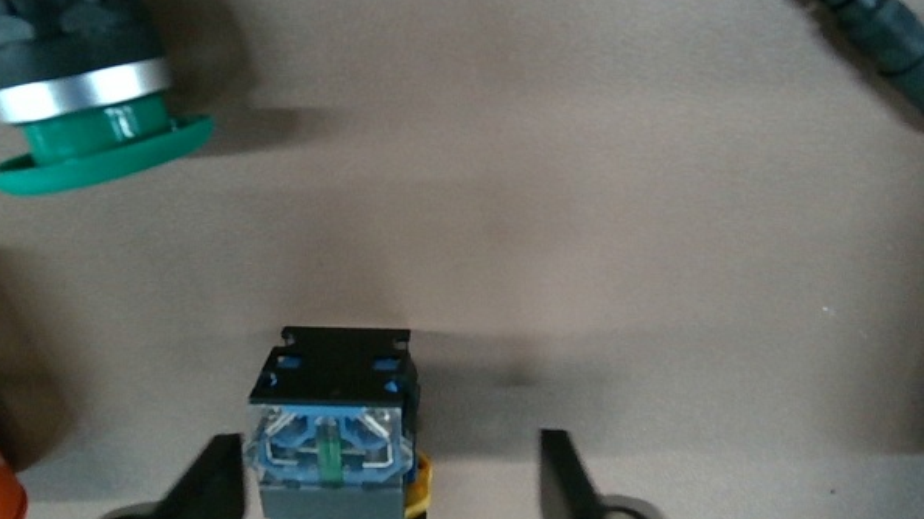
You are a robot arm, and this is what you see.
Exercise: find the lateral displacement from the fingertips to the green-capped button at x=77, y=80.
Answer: Left 4.7 cm.
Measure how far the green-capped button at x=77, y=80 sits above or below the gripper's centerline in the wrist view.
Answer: Up 9.1 cm.
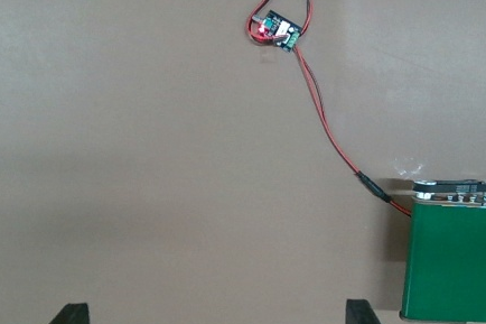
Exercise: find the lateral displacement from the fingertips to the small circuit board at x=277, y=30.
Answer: Right 4.7 cm.
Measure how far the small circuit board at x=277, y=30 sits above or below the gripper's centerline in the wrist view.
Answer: Up 17.7 cm.
